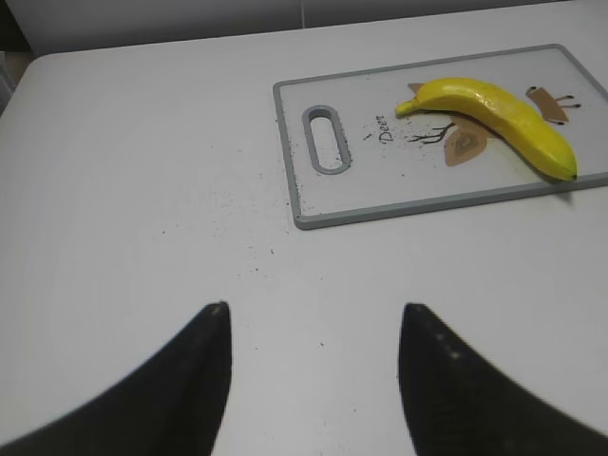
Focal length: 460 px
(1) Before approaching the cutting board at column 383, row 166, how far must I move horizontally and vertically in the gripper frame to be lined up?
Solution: right 7.2 cm, down 4.7 cm
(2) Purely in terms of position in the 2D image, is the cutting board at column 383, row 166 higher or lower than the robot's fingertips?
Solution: higher
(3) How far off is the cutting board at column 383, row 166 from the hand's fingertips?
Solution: 36.3 cm
